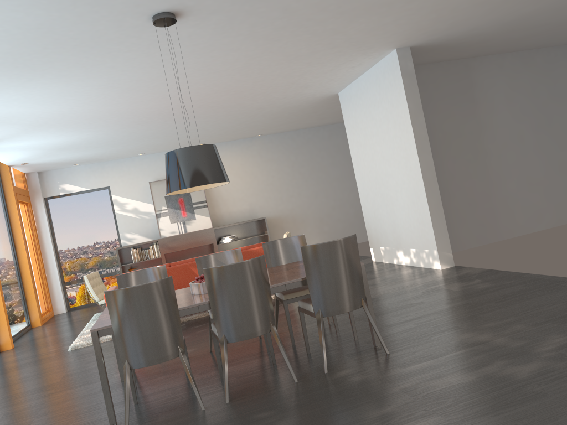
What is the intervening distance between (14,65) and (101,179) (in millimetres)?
6725

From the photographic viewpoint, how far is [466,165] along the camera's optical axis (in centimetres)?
822

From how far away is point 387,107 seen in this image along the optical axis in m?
7.38

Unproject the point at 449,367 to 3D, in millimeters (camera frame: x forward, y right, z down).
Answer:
(3318, 1124, 1079)

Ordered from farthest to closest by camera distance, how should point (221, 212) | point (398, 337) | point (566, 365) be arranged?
point (221, 212) > point (398, 337) > point (566, 365)

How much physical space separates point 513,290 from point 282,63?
12.8ft

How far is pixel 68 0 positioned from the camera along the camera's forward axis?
370cm

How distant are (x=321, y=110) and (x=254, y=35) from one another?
5299 mm

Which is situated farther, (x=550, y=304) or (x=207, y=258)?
(x=207, y=258)

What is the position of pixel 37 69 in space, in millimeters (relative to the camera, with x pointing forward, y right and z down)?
(4932, -2472, -1395)

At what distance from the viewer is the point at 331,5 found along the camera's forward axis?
15.9ft

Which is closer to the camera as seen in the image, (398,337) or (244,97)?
(398,337)

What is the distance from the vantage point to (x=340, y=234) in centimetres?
1258

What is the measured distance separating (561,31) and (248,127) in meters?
5.99

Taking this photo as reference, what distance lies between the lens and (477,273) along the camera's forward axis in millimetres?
6134

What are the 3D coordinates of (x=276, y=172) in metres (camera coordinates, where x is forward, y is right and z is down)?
(12.24, -0.19, -0.88)

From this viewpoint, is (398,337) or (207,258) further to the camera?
(207,258)

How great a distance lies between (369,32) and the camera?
233 inches

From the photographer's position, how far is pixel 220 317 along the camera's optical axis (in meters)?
3.61

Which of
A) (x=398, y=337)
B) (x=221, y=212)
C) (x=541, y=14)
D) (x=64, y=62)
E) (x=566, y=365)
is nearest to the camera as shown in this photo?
(x=566, y=365)

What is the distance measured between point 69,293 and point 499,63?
391 inches

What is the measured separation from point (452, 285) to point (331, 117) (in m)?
6.54

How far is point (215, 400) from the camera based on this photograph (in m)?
3.59
